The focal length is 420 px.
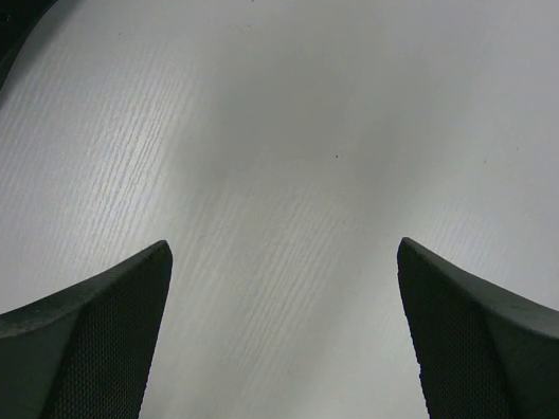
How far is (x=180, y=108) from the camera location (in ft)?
0.794

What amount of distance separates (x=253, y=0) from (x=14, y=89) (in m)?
0.142

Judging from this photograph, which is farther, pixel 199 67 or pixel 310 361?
pixel 310 361

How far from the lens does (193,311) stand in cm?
27.2

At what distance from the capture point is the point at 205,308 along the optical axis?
0.897 ft

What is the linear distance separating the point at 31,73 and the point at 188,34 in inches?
3.48

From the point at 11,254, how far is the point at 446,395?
245 mm

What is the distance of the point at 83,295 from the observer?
0.095m

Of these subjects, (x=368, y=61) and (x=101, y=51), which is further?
(x=368, y=61)

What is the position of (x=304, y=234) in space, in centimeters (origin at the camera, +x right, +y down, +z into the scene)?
(1.6, 1.6, 27.3)

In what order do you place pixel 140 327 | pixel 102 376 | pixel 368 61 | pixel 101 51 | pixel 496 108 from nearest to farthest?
pixel 102 376 → pixel 140 327 → pixel 101 51 → pixel 368 61 → pixel 496 108

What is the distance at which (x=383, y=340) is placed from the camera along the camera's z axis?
0.991ft

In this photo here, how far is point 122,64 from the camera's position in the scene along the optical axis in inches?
9.11

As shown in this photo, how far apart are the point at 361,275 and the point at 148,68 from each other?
189 millimetres

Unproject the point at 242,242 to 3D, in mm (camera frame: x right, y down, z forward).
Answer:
(-23, 21, 267)

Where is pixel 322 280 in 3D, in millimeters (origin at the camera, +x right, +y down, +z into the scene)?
(29, 48, 283)

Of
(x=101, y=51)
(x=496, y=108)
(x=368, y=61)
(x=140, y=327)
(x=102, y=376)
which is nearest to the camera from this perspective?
(x=102, y=376)

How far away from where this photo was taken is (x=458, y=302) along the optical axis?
94mm

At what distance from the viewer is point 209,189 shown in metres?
0.256

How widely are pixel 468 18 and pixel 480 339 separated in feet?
0.798

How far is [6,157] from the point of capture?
23.2 centimetres

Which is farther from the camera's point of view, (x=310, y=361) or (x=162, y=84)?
(x=310, y=361)

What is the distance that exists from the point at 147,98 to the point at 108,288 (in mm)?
164
